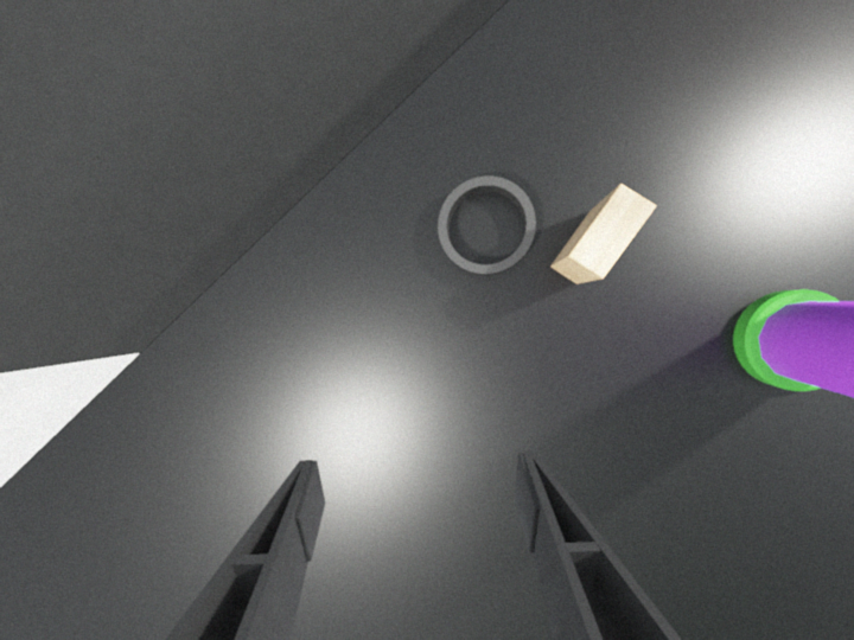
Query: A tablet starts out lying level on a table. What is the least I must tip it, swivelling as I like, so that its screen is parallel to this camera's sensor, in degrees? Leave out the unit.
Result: 9
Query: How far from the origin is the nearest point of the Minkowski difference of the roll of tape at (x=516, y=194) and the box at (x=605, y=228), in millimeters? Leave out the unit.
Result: 28
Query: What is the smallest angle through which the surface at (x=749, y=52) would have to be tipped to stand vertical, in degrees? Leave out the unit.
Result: 90
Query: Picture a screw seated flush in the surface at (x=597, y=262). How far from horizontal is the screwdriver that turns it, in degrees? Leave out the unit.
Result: 90
